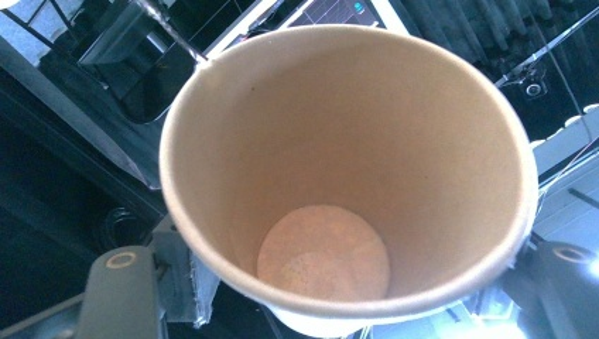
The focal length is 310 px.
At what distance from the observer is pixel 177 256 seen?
72mm

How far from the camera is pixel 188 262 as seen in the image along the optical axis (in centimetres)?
7.3

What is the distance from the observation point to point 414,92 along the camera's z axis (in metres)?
0.088

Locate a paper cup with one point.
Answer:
(339, 175)

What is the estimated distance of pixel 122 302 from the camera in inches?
2.17

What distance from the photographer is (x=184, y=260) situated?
0.073m

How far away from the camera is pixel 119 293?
5.7 cm

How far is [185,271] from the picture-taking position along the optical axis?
0.074m

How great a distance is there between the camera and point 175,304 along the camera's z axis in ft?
0.254
